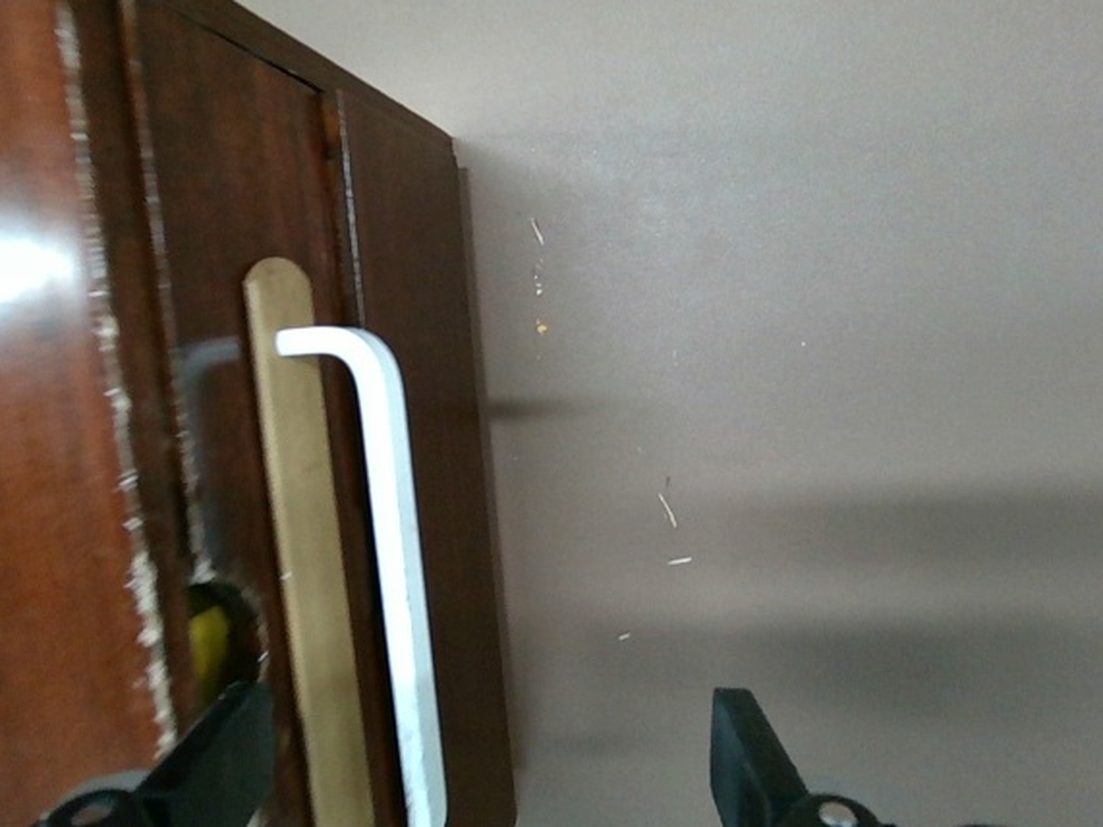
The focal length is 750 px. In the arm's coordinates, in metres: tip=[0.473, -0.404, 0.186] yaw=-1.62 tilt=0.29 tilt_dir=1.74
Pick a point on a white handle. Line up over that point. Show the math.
White handle: pixel (425, 808)
Spot straight below the gripper: (635, 492)
Offset right in the picture ≈ -0.033 m
Offset up in the picture ≈ -0.054 m
Picture right, in the arm's axes = (cos(yaw), sin(yaw)) = (cos(-1.62), sin(-1.62)) = (-0.049, -0.999)
Picture up, in the arm's axes = (-sin(yaw), cos(yaw)) = (0.999, -0.049)
Move = offset right × picture right + offset up × picture up = -0.033 × (-0.049, -0.999) + (-0.054) × (0.999, -0.049) = (-0.052, 0.036) m
Goal = tip + move = (0.473, -0.404) + (-0.052, 0.036) = (0.421, -0.368) m
Length of the move = √((-0.052)² + 0.036²) = 0.063 m
Lined up before the move (within 0.02 m)? 0.063 ≥ 0.02, so no
